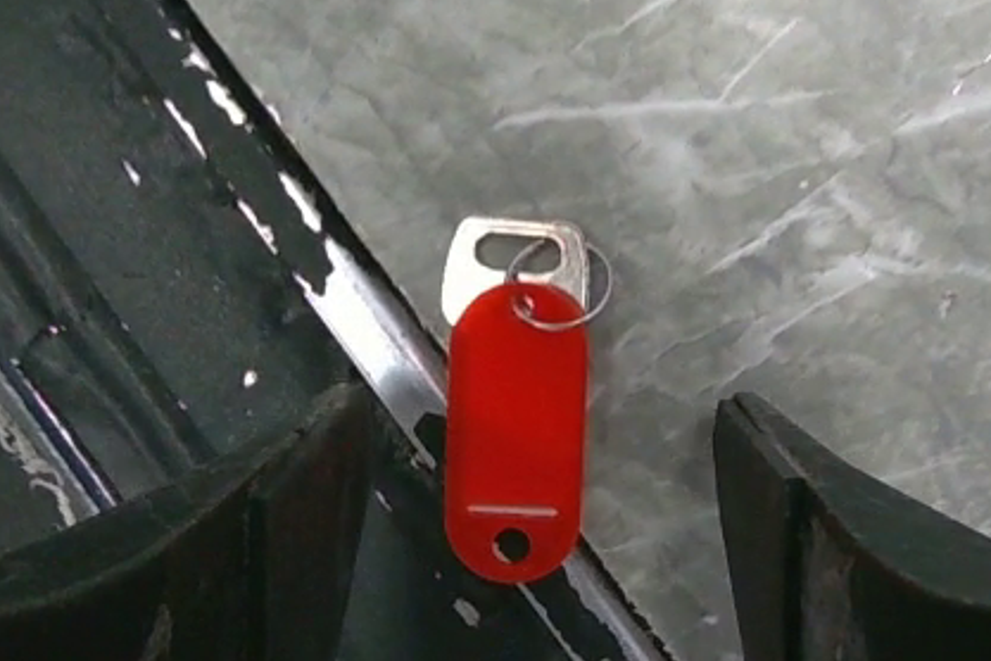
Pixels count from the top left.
Question: If a crop box centered on the red-tagged key @ (514, 412) were slid until it was centered on the black base rail @ (15, 257), would it slide right or left?
(A) right
(B) left
Answer: (B) left

Question: If someone at the camera is told to take the rightmost of the two, which do they pick, the black base rail @ (15, 257) or the red-tagged key @ (514, 412)?
(A) the black base rail
(B) the red-tagged key
Answer: (B) the red-tagged key

